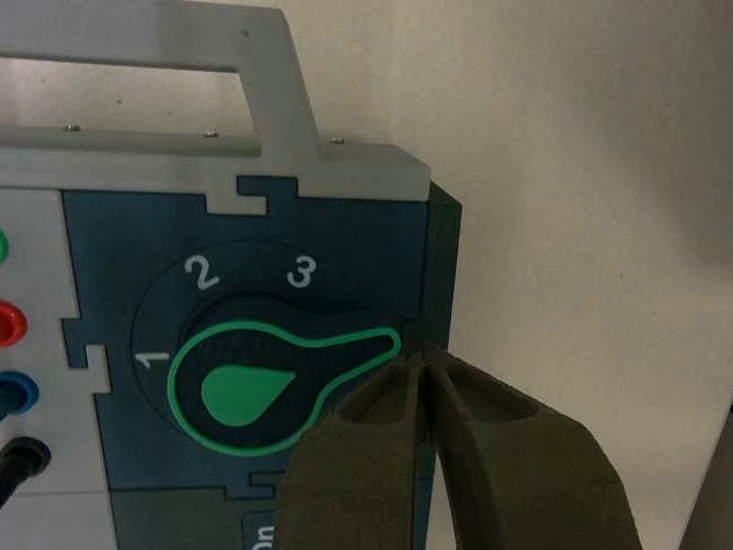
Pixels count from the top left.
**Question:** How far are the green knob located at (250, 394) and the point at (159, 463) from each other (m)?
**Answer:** 0.055

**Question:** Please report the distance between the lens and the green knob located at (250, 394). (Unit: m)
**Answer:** 0.137

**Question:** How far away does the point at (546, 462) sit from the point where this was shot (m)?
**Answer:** 0.074

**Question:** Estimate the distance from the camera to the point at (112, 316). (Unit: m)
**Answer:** 0.148

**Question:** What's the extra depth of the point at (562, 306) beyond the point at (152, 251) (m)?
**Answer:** 0.113

